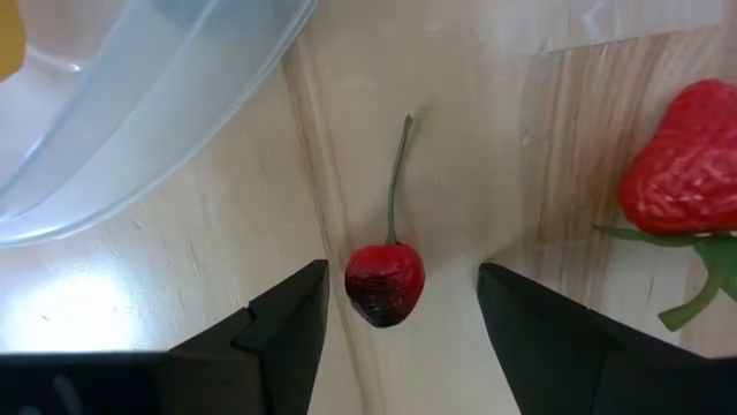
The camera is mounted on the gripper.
If the stem at pixel (393, 241) and the red toy strawberry at pixel (679, 182) swapped places, would the stem at pixel (393, 241) look bigger to the camera afterward?
yes

After a horizontal mirror of the image, is the stem at pixel (393, 241) found to the left or right of the red toy strawberry at pixel (679, 182)?
right

If you traced a finger across the picture starting from its right side, would it hit the stem at pixel (393, 241) after the red toy strawberry at pixel (679, 182)?
yes

